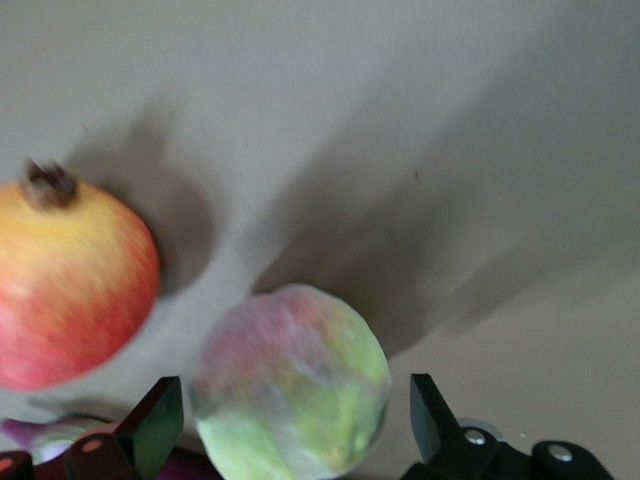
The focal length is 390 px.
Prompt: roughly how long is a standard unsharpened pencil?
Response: about 19 cm

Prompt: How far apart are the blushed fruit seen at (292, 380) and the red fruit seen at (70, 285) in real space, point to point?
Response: 3.1 in

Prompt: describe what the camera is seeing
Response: A pomegranate-like fruit, a mottled round fruit and part of a purple item sit on a plain pale surface, with dark gripper jaws at the bottom edge.

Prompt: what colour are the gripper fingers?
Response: black

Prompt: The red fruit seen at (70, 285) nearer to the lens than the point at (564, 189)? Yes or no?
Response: yes

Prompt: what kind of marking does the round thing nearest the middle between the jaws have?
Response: blotchy, mottled patches

